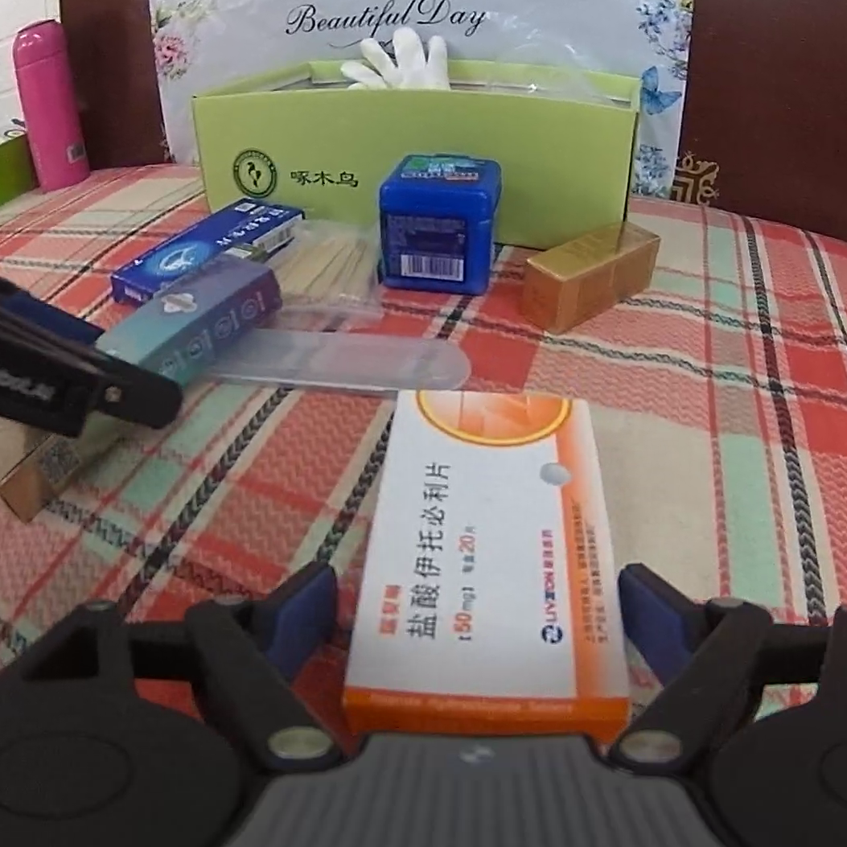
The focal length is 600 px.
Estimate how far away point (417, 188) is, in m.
0.26
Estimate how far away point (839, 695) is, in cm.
5.8
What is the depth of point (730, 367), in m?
0.26
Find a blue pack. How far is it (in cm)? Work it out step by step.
Pixel: (439, 204)
Edge pixels: (380, 217), (493, 227)
Size in the image = √((493 − 380)² + (227 − 217)²) = 113 px
Physical size ≈ 5.3 cm
Distance from the camera = focal length × physical size ÷ size in the image = 600 × 5.3 ÷ 113 = 28.1 cm
